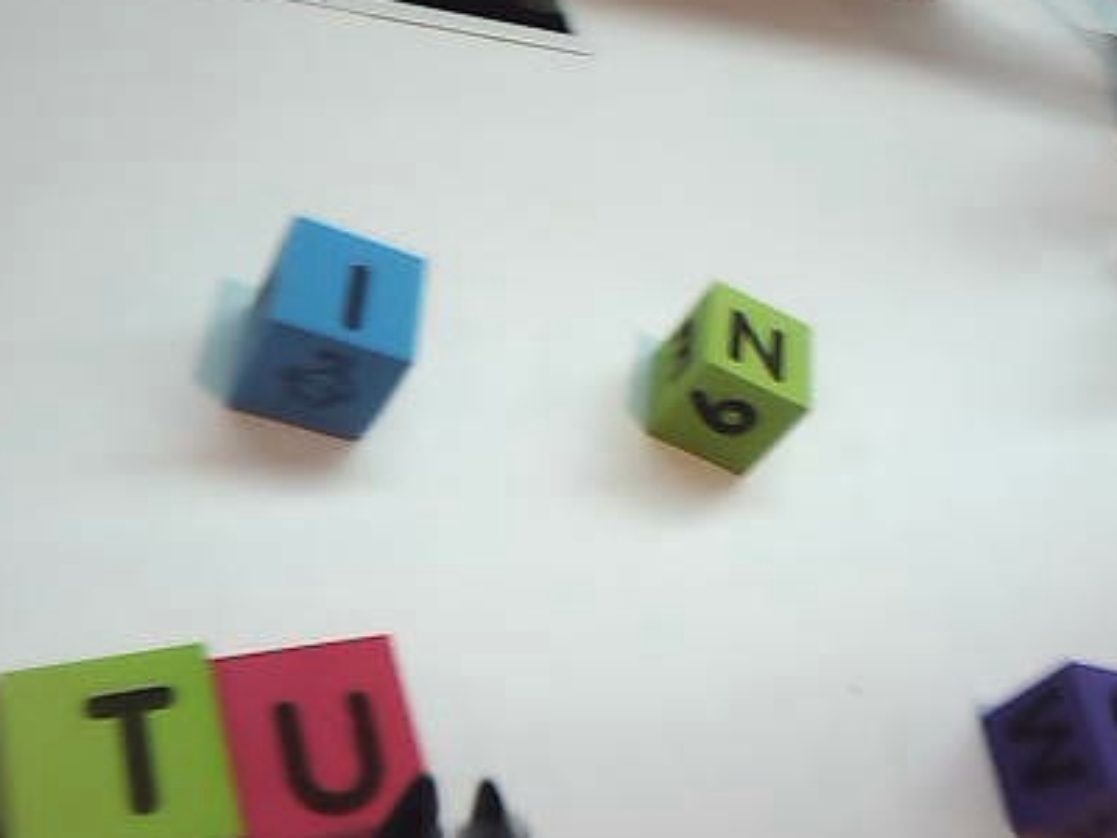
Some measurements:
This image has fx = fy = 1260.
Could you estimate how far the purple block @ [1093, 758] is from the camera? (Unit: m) It's roughly 0.461 meters from the lens.
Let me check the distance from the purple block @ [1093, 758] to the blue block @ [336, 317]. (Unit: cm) Looks like 31.3 centimeters.
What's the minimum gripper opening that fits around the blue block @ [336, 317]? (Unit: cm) The blue block @ [336, 317]: about 5.4 centimeters.
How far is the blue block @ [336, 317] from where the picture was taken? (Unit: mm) About 421 millimeters.
